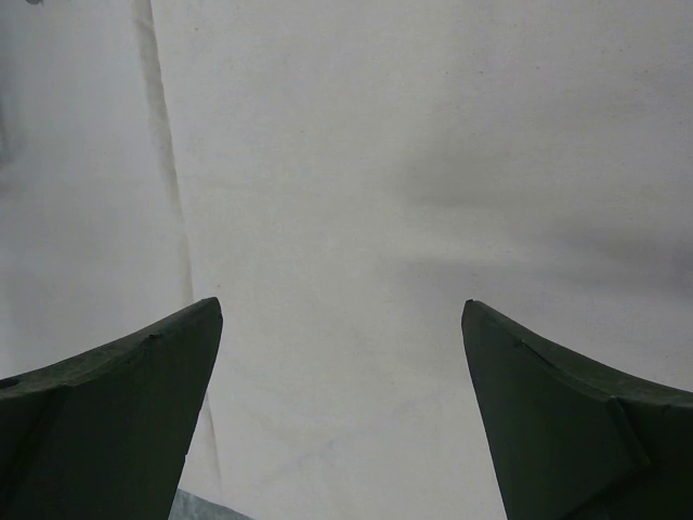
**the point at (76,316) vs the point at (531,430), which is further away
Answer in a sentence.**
Seen from the camera, of the point at (76,316) and the point at (531,430) the further one is the point at (76,316).

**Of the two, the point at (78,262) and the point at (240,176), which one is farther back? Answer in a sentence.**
For the point at (78,262) versus the point at (240,176), the deeper object is the point at (78,262).

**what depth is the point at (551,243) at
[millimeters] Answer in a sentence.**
The depth of the point at (551,243) is 189 mm.

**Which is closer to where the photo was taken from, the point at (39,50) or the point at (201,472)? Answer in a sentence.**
In this photo, of the point at (39,50) and the point at (201,472), the one closer to the camera is the point at (39,50).

